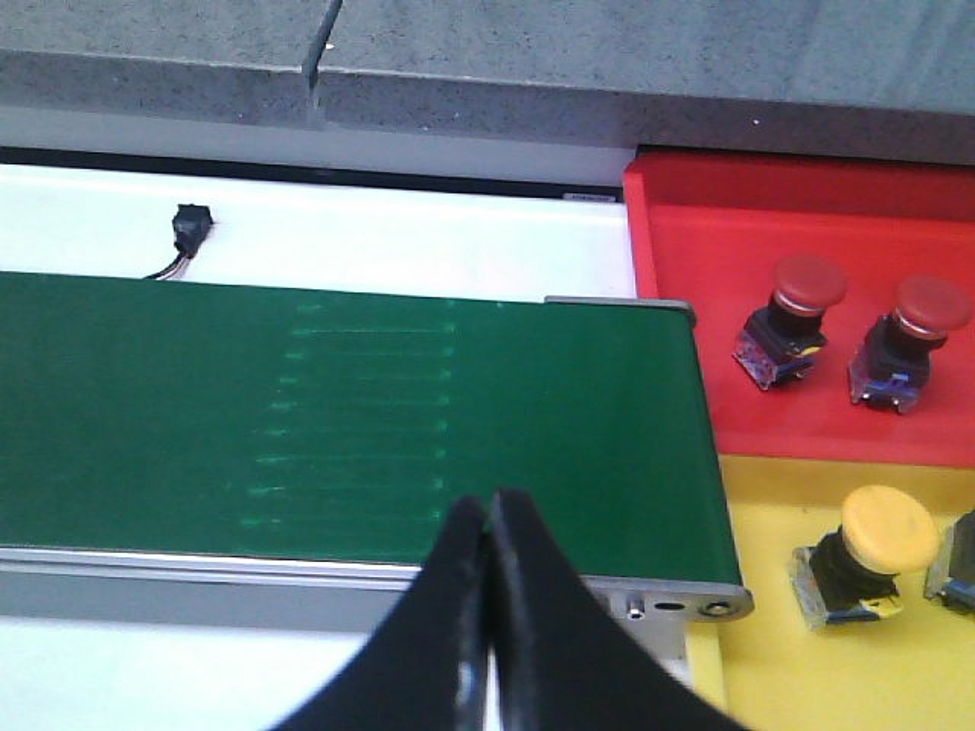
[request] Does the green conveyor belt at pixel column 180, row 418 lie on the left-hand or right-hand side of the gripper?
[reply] left
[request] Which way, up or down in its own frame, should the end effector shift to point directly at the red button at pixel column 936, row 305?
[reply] down
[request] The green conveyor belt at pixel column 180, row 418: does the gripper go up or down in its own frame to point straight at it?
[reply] down
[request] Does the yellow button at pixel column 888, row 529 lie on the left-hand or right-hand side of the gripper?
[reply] right
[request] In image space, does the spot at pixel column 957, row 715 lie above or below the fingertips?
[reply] Below.
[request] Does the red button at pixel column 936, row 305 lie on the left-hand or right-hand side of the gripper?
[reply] right
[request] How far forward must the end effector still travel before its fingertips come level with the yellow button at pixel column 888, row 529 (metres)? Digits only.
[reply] 0.16
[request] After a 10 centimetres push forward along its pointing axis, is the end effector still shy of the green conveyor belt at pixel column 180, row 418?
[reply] Yes.
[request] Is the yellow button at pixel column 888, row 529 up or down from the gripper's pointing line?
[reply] down
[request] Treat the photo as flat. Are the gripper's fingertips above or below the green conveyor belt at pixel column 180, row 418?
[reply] Below.
